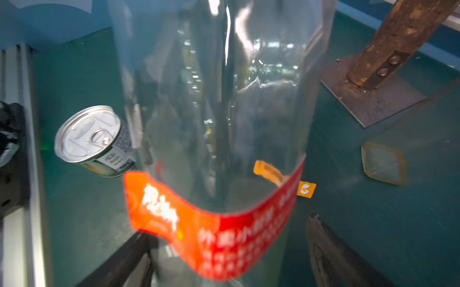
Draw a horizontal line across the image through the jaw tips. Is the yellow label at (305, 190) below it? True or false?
False.
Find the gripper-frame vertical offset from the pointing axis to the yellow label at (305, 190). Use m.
0.07 m down.
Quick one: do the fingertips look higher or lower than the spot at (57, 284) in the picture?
Higher.
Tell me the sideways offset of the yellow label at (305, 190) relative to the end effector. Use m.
0.10 m to the right.
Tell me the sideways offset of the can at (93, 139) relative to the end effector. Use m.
0.18 m to the left.
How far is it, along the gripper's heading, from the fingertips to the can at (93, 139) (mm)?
121 mm.
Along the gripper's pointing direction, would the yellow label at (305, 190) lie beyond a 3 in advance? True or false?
True.
